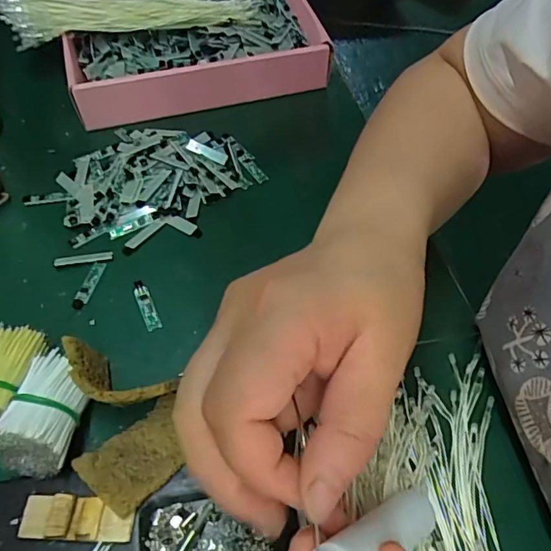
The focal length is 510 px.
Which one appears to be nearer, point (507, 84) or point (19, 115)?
point (507, 84)

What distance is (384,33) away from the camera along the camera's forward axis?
2.210 metres

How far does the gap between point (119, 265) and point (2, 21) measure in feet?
0.812

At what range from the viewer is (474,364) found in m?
0.282

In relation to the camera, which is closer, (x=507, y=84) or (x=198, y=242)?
(x=507, y=84)

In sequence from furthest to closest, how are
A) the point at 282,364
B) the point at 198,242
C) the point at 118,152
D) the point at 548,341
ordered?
the point at 118,152 > the point at 198,242 > the point at 548,341 > the point at 282,364

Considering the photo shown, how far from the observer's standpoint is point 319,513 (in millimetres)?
149

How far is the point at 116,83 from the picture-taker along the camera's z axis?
39.2 cm

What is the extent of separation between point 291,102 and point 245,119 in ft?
0.150

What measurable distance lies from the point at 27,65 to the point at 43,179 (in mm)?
130

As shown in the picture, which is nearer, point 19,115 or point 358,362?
point 358,362

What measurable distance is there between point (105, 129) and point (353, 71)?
178.5cm

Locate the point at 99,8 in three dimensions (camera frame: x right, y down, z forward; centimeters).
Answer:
(-15.0, -22.8, 43.7)

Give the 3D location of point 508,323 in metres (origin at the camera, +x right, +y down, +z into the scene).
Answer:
(0.113, 0.024, 0.245)

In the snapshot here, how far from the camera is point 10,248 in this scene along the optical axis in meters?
0.346

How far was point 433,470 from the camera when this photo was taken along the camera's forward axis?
0.807 feet

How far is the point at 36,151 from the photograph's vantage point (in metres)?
0.410

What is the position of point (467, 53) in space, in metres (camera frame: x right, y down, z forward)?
(0.113, -0.130, 0.298)

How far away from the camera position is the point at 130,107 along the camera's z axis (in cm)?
41.3

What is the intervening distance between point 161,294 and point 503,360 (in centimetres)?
19.9

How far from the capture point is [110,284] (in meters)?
0.324

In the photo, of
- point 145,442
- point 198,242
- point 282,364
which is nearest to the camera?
point 282,364

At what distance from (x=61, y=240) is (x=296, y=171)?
178mm
